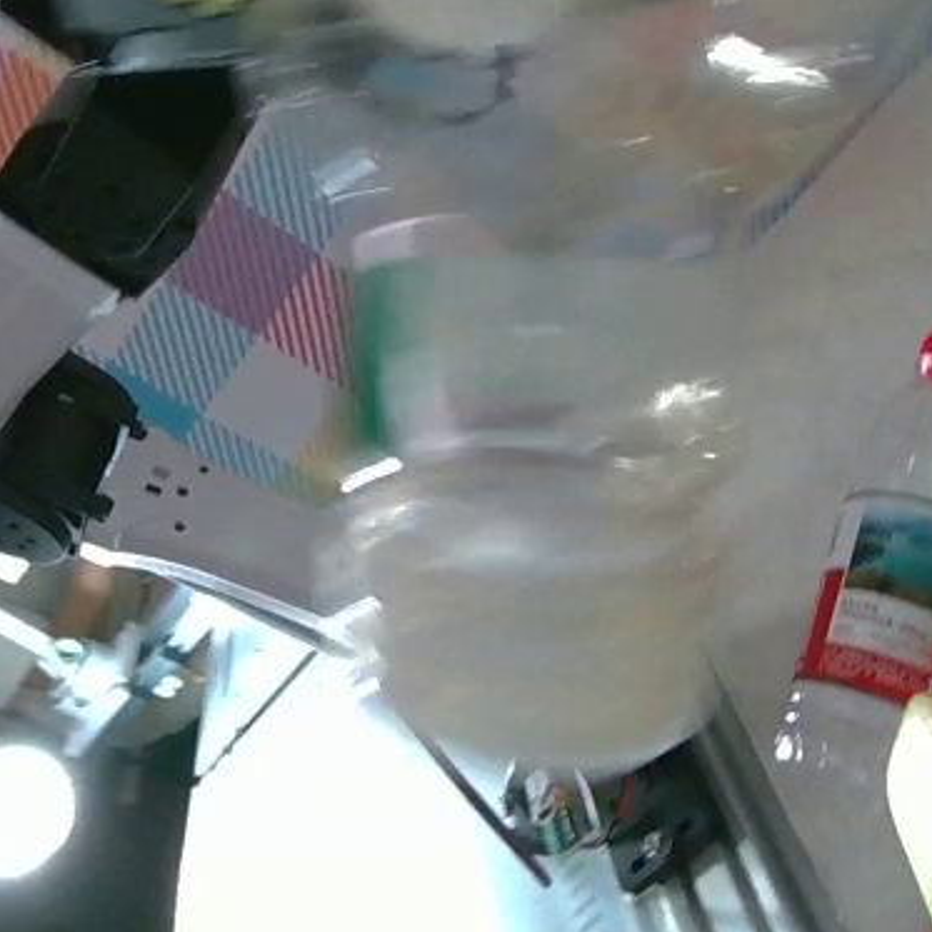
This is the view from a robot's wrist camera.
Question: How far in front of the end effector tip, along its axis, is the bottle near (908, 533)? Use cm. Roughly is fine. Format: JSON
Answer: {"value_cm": 28}

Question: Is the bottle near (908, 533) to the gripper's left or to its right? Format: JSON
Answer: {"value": "right"}

